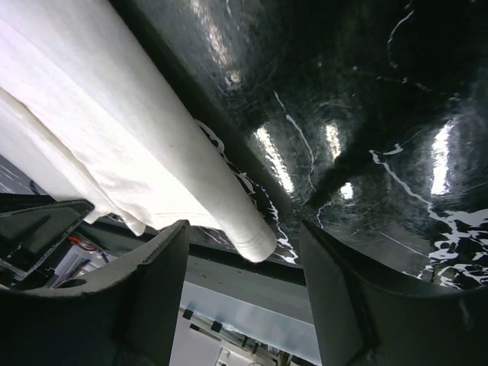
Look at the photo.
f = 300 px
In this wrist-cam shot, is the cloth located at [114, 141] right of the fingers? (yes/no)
No.
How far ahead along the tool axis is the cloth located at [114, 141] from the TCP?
About 3.4 cm, forward only.
